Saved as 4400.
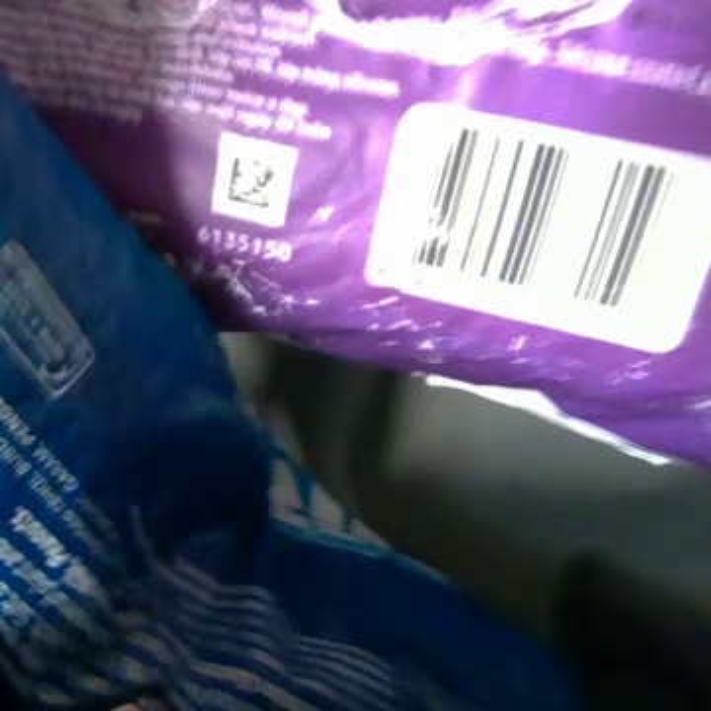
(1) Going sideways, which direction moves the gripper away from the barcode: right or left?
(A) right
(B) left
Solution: B
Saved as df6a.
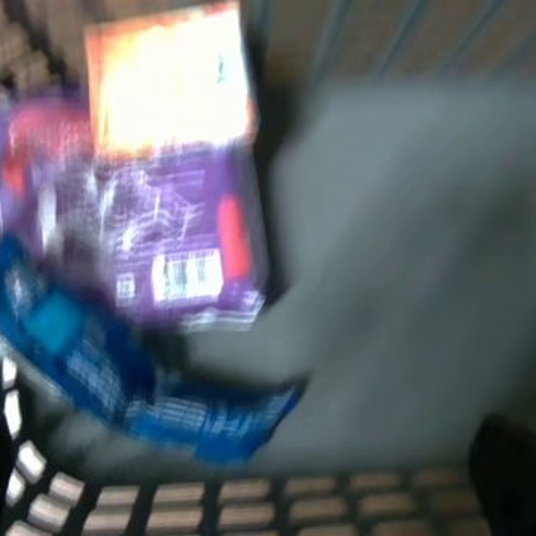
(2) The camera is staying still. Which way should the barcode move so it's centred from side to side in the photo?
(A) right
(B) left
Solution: A
